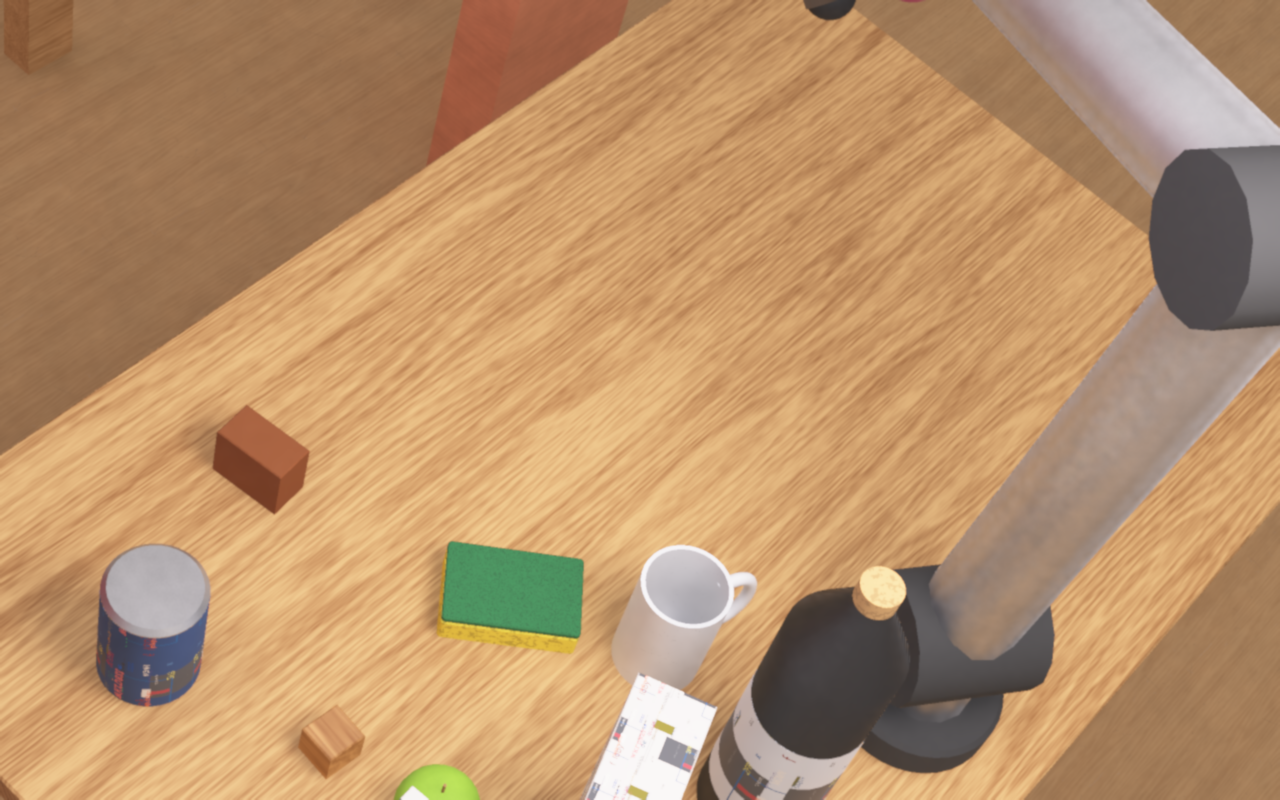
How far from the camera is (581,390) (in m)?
1.820

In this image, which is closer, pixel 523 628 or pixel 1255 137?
pixel 1255 137

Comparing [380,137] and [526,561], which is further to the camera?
[380,137]

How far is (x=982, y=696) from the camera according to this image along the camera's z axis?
1.631m

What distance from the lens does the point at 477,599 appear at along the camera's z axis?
1649mm

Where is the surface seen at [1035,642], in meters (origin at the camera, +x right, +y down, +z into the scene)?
(0.286, 0.176, 1.601)

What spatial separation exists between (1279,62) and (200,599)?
101.24 inches

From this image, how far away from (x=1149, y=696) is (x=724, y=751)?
1.393 meters

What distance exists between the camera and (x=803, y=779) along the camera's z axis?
1517mm

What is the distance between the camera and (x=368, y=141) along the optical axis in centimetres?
306.1

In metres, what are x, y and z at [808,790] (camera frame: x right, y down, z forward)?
(0.117, 0.271, 1.533)

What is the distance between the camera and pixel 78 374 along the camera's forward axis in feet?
8.983

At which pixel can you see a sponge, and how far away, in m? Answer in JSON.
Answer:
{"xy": [511, 597], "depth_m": 1.657}

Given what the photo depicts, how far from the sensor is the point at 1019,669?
1604mm

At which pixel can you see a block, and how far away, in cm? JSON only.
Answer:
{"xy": [260, 459], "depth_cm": 165.0}

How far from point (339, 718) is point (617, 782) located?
0.262 metres

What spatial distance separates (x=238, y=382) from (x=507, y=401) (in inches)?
8.50

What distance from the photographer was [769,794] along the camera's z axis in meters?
1.541
